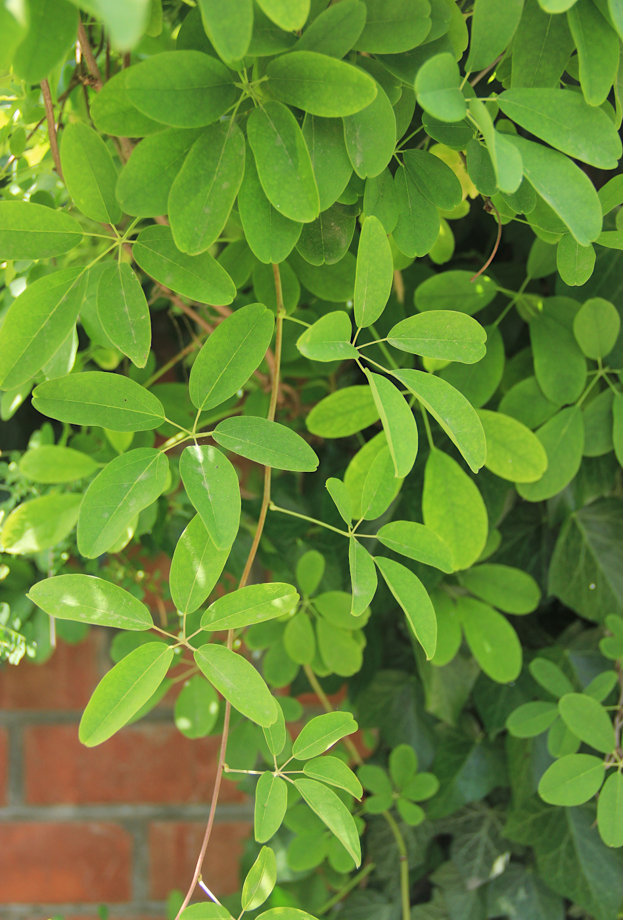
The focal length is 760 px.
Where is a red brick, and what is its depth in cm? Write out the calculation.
Position in the image: (121, 767)
Endpoints: (27, 763), (236, 788)
Apparent span = sqrt((236 - 27)^2 + (788 - 763)^2) = 210 px
Actual span: about 19.5 cm
Distance = focal length * actual span / apparent span = 760 * 19.5 / 210 = 70.6 cm
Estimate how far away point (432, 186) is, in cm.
32.1
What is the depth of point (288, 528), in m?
0.493
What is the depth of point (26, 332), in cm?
29.8
